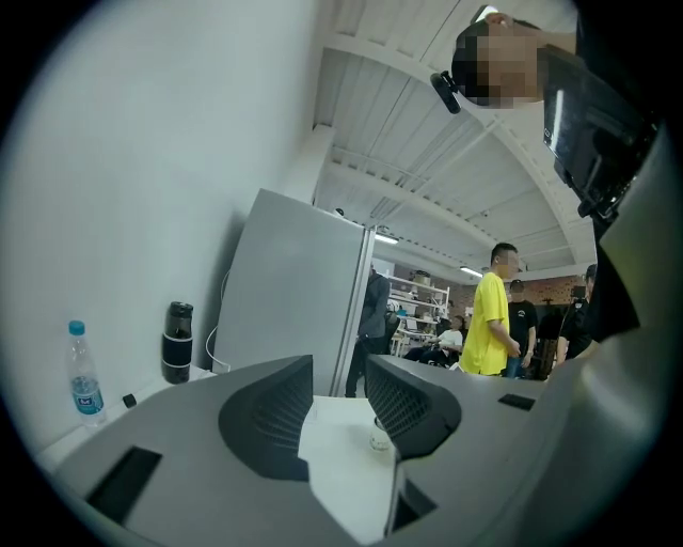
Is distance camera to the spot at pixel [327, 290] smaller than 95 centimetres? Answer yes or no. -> yes
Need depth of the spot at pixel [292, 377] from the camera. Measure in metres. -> 0.084 metres
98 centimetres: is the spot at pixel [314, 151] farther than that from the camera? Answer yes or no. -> yes
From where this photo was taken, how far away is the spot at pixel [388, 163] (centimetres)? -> 176.7 centimetres
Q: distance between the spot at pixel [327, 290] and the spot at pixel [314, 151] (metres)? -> 1.431 metres
